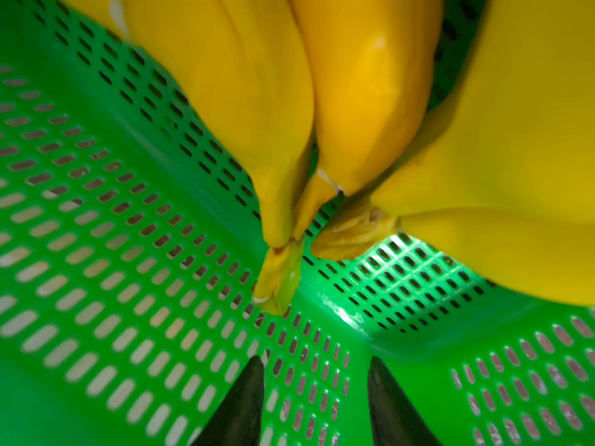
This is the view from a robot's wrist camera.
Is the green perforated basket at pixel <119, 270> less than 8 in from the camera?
Yes
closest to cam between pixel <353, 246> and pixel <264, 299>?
Pixel <353, 246>.
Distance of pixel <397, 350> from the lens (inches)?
The camera is 5.9 in from pixel <397, 350>.
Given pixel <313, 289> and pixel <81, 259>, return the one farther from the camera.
Pixel <313, 289>, by depth.
